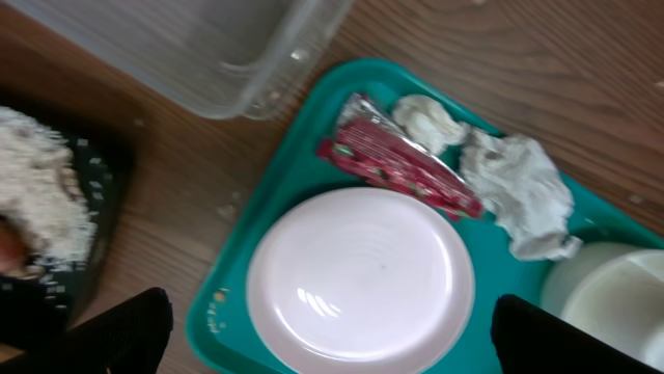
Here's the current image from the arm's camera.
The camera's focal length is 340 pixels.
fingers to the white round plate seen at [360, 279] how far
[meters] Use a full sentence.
The straight-line distance between the gripper tips and the white round plate seen at [360, 279] is 0.205m.
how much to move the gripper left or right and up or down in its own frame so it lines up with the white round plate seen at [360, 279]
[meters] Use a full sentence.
To center the white round plate seen at [360, 279] on the tool axis, the gripper moves 0.024m to the right and 0.129m down.
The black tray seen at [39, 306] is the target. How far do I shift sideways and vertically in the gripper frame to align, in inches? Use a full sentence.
To center the black tray seen at [39, 306] on the tool axis, the gripper moves 10.3in to the left and 6.1in down.
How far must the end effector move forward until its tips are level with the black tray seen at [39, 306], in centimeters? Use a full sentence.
Counting only the direction the gripper points, the black tray seen at [39, 306] is ahead of the jaw tips by 14.9cm.
